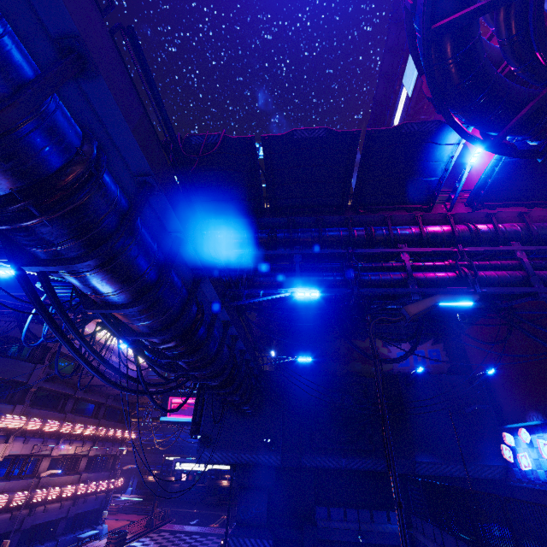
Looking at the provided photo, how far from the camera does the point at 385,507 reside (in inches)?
666

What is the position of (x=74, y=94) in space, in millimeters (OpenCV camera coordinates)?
(-2868, -2584, 3947)

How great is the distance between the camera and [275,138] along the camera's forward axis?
451 inches

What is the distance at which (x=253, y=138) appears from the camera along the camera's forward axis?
1150 centimetres

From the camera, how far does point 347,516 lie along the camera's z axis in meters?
16.7

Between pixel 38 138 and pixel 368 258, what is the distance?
13652 millimetres

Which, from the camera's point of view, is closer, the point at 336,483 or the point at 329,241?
the point at 329,241

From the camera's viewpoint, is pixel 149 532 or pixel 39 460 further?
pixel 149 532

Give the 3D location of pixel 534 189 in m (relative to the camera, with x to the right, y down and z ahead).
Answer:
(12.44, -4.01, 13.03)

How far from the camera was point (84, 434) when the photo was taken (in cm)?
2628

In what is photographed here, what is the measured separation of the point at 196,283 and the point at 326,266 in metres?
8.20

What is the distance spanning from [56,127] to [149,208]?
2.48 metres

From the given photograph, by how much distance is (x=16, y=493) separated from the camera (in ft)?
65.3

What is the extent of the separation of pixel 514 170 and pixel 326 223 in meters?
8.58

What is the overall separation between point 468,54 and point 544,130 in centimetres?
392

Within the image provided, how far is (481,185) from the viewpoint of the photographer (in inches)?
511

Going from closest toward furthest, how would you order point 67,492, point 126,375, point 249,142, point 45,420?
point 126,375
point 249,142
point 45,420
point 67,492

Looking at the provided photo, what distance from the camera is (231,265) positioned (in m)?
14.6

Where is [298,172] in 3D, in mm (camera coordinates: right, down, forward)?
(1186, -4765, 12867)

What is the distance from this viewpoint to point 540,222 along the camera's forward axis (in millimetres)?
13742

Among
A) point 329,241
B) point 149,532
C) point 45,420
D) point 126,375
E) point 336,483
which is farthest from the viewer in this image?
point 149,532

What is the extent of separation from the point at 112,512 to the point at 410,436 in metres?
42.7
